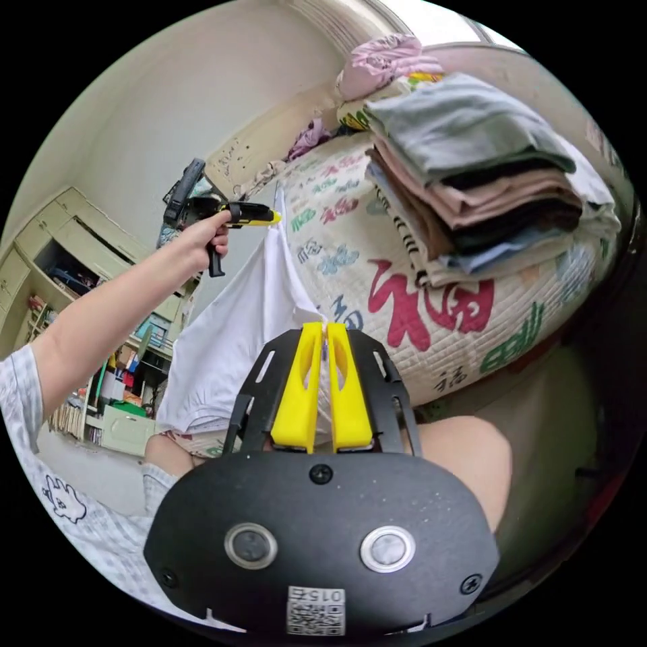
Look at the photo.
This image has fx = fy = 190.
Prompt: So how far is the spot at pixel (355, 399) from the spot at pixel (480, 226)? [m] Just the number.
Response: 0.317

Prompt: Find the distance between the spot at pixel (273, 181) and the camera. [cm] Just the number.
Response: 144.1

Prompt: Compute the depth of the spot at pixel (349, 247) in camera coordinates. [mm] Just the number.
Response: 433

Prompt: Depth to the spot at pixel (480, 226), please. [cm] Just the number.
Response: 20.4

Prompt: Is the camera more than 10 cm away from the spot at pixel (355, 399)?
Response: No.

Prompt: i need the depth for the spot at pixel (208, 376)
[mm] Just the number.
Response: 422

